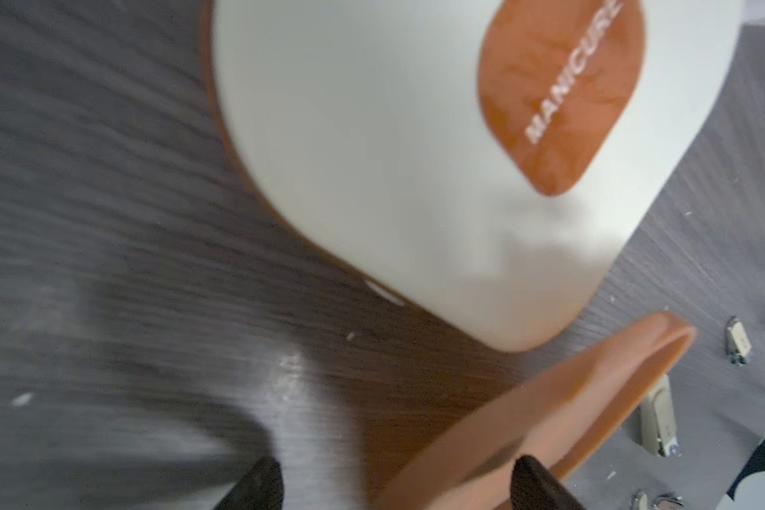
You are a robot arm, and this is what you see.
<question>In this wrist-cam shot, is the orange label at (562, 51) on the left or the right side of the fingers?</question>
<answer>Right</answer>
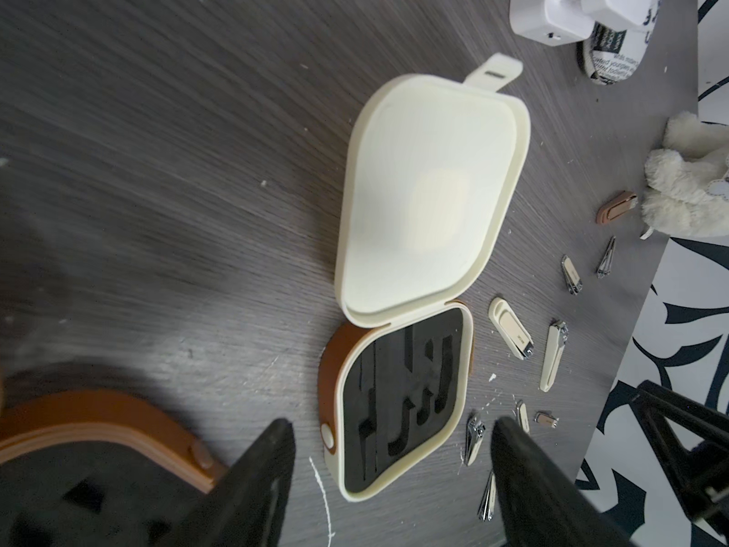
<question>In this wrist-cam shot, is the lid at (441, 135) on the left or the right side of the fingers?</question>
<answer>Right</answer>
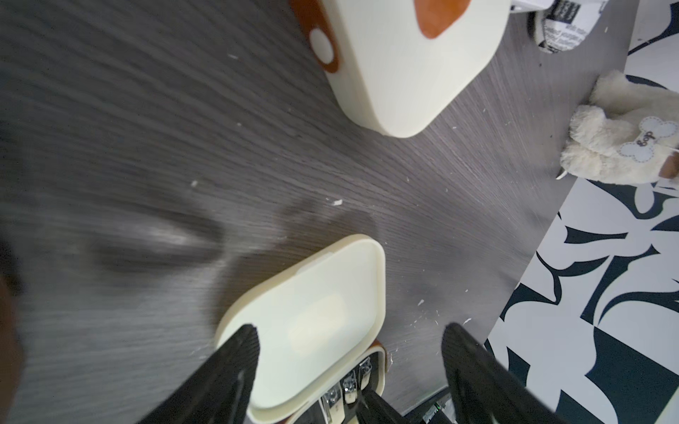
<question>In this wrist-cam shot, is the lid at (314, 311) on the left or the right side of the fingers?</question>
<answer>Left</answer>
